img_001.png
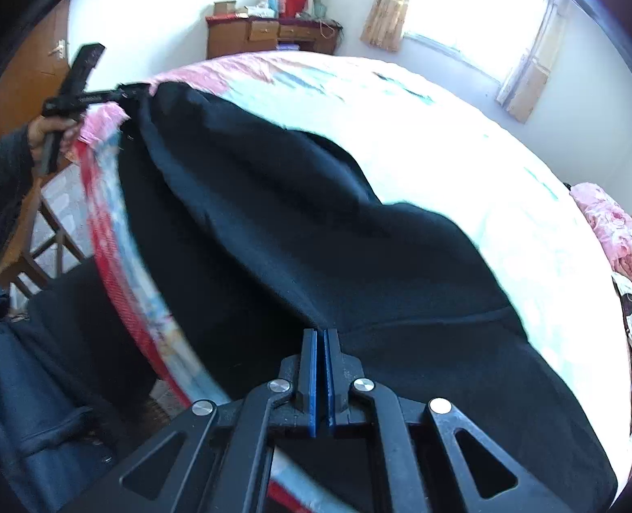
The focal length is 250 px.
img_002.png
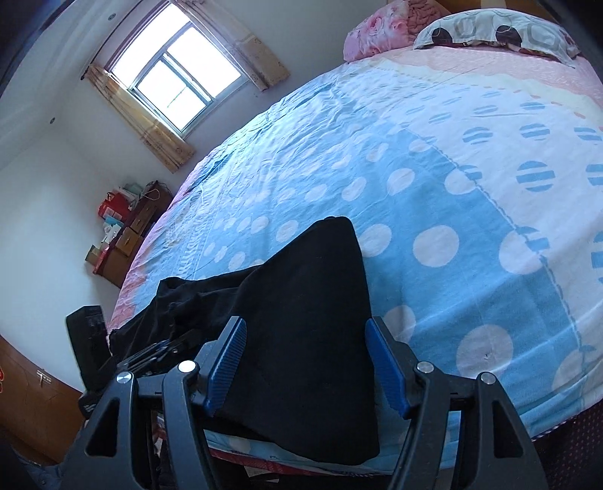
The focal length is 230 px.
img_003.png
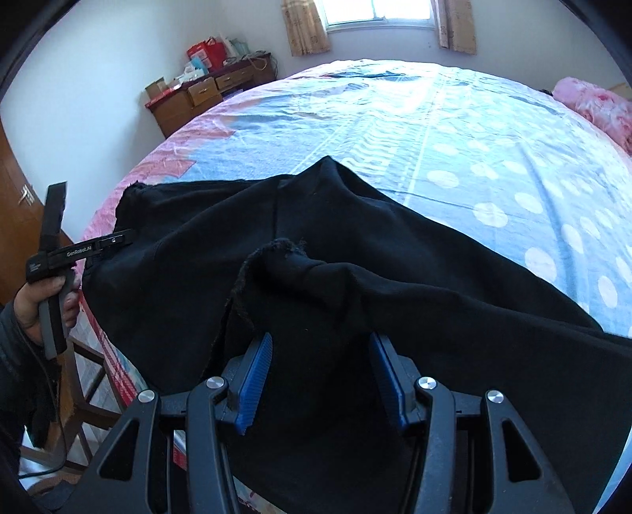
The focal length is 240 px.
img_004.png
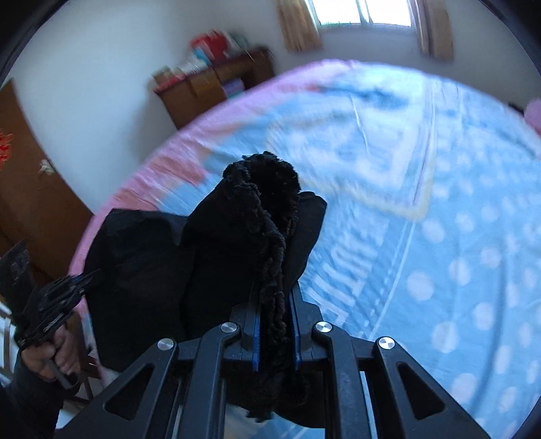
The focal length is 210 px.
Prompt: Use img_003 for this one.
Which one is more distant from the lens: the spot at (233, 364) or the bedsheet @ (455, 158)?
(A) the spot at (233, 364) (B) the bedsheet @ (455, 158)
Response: B

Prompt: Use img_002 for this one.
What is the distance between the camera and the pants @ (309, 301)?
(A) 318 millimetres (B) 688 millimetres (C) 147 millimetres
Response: C

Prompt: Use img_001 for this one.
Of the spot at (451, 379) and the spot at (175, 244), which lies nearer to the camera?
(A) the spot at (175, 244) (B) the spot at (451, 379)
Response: B

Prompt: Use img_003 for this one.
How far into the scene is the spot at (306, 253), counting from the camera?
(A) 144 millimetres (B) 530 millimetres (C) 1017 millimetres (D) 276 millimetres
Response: A

